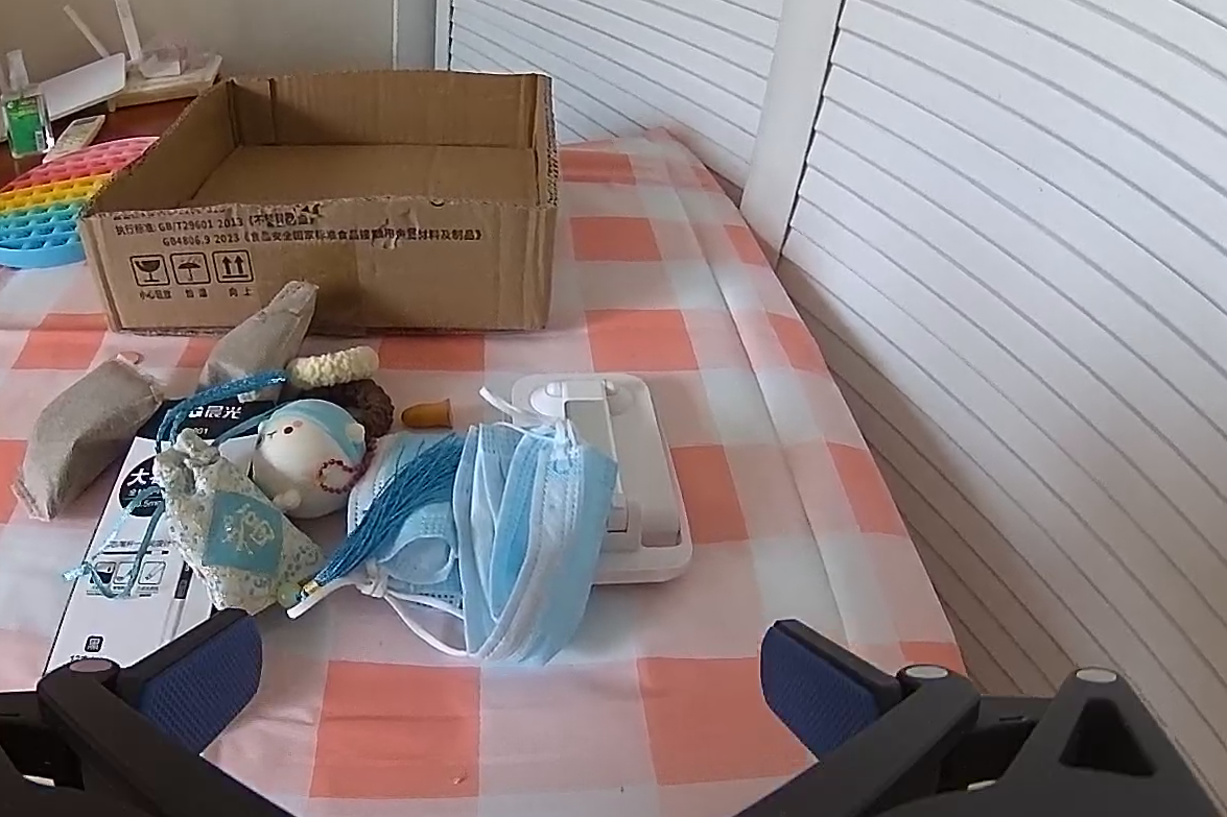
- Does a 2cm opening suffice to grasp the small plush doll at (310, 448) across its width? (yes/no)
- No.
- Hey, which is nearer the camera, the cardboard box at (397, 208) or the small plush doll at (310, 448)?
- The small plush doll.
